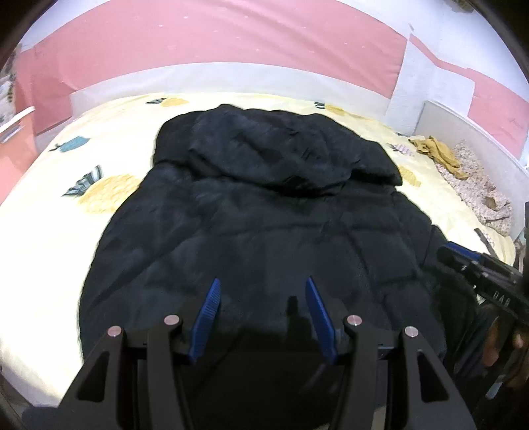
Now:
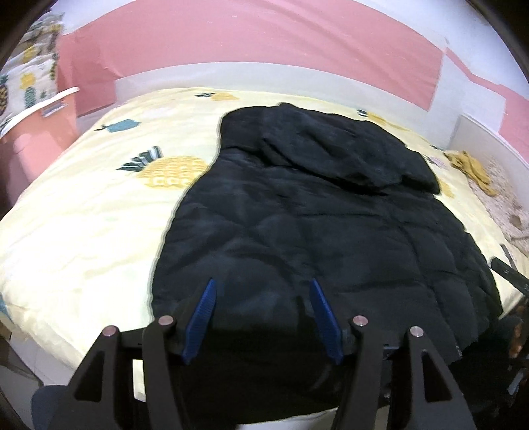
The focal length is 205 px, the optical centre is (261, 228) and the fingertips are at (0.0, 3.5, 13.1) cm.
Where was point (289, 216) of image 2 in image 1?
[208, 237]
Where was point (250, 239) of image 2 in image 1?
[164, 268]
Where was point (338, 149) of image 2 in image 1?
[271, 152]
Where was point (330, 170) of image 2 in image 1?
[263, 176]
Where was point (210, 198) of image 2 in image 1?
[128, 225]
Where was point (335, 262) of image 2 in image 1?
[258, 287]
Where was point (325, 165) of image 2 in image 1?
[257, 171]
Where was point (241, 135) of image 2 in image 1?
[173, 147]
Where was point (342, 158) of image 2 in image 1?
[276, 162]
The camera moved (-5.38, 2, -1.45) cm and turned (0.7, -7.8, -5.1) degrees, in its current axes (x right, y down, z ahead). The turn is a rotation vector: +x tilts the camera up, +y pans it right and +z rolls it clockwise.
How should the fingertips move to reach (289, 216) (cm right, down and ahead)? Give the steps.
In image 1: (208, 237)
Lens distortion: small
Corrected for the turn = (208, 237) rotated by (-0.7, 7.8, 5.1) degrees = (236, 236)
Disparity in x = 236 - 289 = -53 px
Pixels from centre = 236 - 261 = -25 px
Depth = (focal length * move right - pixels from centre * move ahead) / disparity = (205 * (-5.38) - (-25) * (-1.45)) / (-53) = (-1102.9 - 36.25) / (-53) = -1139.15 / (-53) = 21.5 cm
Right of the camera = (x - centre x) * depth / focal length = (289 - 261) * 21.5 / 205 = 2.9 cm
Down from the camera = (y - centre y) * depth / focal length = (216 - 228) * 21.5 / 205 = -1.3 cm
Offset = (right, down, depth) - fingertips = (2.9, -1.3, 21.5) - (0.0, 3.5, 13.1) = (2.9, -4.8, 8.4) cm
Would the fingertips close on that exact spot? no
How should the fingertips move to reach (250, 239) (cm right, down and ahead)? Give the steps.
In image 1: (164, 268)
Lens distortion: too large to triangulate
Estimated depth ≈ 18.2 cm
Right of the camera = (x - centre x) * depth / focal length = (250 - 261) * 18.2 / 205 = -1.0 cm
Down from the camera = (y - centre y) * depth / focal length = (239 - 228) * 18.2 / 205 = 1.0 cm
Offset = (right, down, depth) - fingertips = (-1.0, 1.0, 18.2) - (0.0, 3.5, 13.1) = (-1.0, -2.5, 5.1) cm
Would the fingertips close on that exact spot? no
